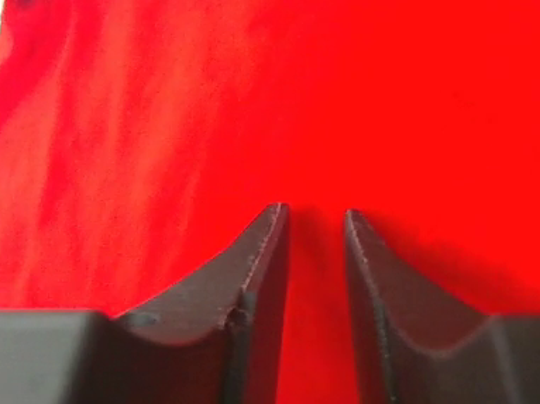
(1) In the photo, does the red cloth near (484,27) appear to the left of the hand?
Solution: no
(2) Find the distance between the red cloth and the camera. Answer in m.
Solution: ~0.142 metres
